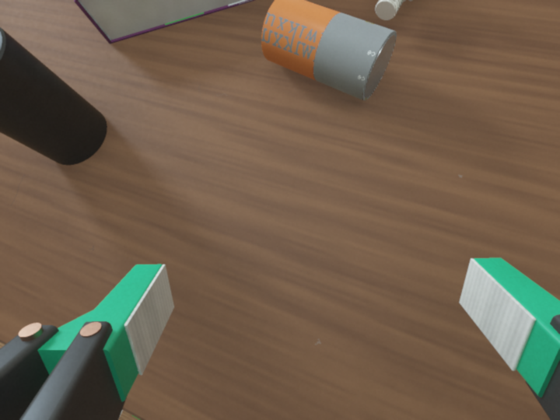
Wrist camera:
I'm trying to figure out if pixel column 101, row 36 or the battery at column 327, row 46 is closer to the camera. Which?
the battery at column 327, row 46
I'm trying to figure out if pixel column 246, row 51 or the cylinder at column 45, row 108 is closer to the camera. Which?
the cylinder at column 45, row 108
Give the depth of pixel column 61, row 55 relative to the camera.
21.3 cm
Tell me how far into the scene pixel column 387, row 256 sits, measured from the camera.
13.9 cm
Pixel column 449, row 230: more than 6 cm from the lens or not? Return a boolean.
true
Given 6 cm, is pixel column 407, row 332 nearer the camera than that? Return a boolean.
false
